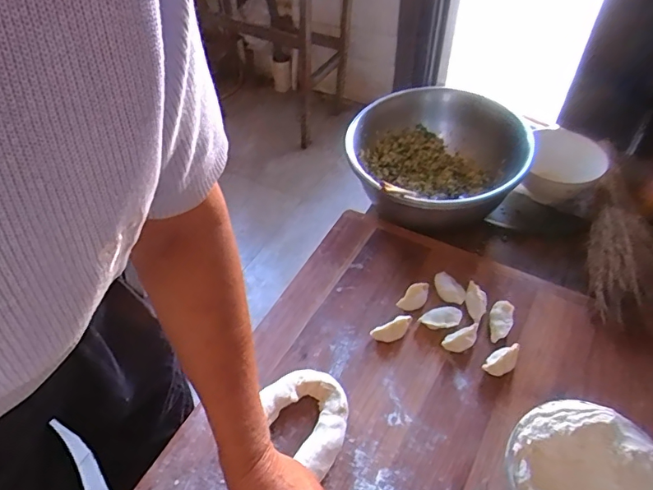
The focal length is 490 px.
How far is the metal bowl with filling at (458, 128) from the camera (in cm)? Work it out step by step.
Opposite edges: (345, 151), (534, 151)
Actual size ~ 29.5 cm
Size in pixels = 534 - 345 = 189 px
Distance = focal length * actual size / size in pixels = 490 * 29.5 / 189 = 76.5 cm
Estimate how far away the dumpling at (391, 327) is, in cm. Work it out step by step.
Opposite edges: (372, 338), (412, 317)
Actual size ~ 5.4 cm
Size in pixels = sqrt((412 - 372)**2 + (338 - 317)**2) = 45 px
Distance = focal length * actual size / size in pixels = 490 * 5.4 / 45 = 58.8 cm
